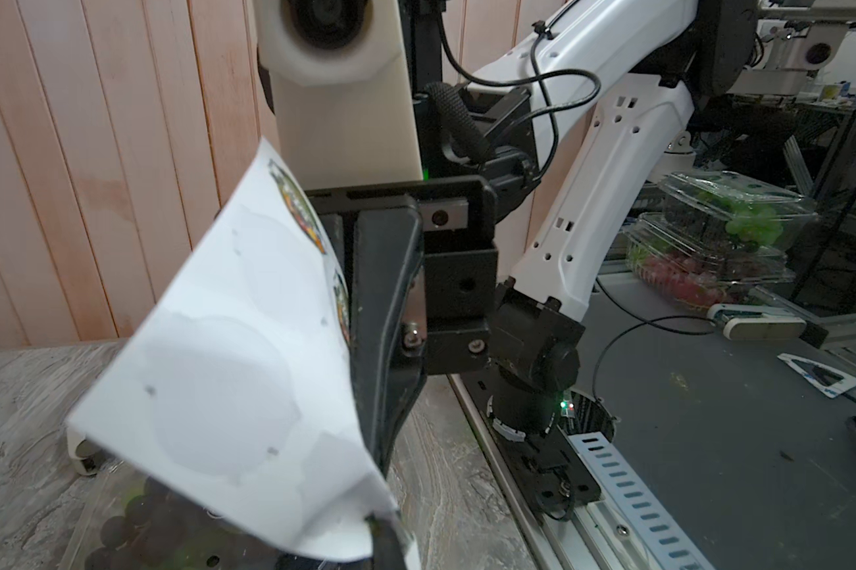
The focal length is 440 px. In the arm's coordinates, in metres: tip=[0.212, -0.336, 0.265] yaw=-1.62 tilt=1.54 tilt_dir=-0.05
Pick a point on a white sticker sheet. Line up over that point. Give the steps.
White sticker sheet: at (232, 373)
Spot straight below the gripper: (373, 548)
Gap right in the picture ≈ -0.017 m
Gap up in the picture ≈ -0.010 m, after correcting for the viewing angle (in raw pixels, the point is above the landing spot)
Picture right, in the arm's axes = (cos(yaw), sin(yaw)) = (cos(-1.62), sin(-1.62)) = (-0.049, -0.999)
Picture up, in the arm's axes = (-sin(yaw), cos(yaw)) = (0.999, -0.049)
Move = gap right × picture right + gap up × picture up = -0.017 × (-0.049, -0.999) + (-0.010) × (0.999, -0.049) = (-0.009, 0.017) m
Target = tip + move = (0.212, -0.336) + (-0.009, 0.017) = (0.203, -0.319) m
Distance to move = √((-0.009)² + 0.017²) = 0.019 m
Lined up to begin with (within 0.02 m)? 0.019 < 0.02, so yes
